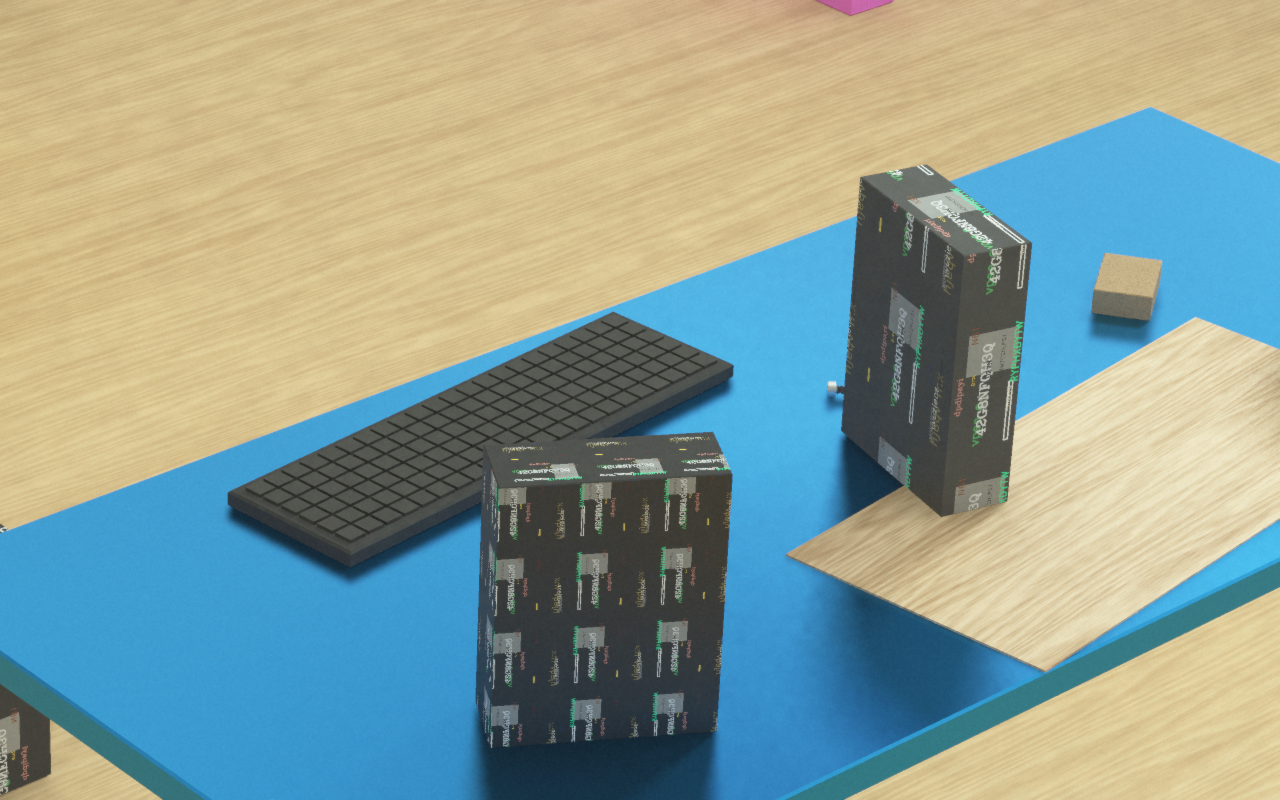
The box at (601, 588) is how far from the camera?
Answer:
9.5 feet.
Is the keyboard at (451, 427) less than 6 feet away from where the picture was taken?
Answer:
No.
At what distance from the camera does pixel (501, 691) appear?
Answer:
9.6 feet.
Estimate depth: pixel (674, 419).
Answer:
11.1 feet.
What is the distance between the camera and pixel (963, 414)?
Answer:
10.6 feet.
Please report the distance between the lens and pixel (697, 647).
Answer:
9.6 feet.
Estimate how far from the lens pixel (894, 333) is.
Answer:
10.7 feet.
